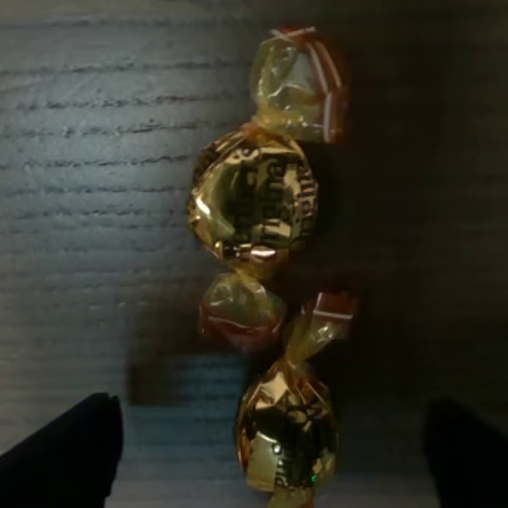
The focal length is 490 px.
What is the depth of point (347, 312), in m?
0.089
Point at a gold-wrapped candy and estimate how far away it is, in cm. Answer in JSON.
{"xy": [287, 427], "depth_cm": 8.6}
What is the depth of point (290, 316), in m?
0.097
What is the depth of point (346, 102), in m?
0.082
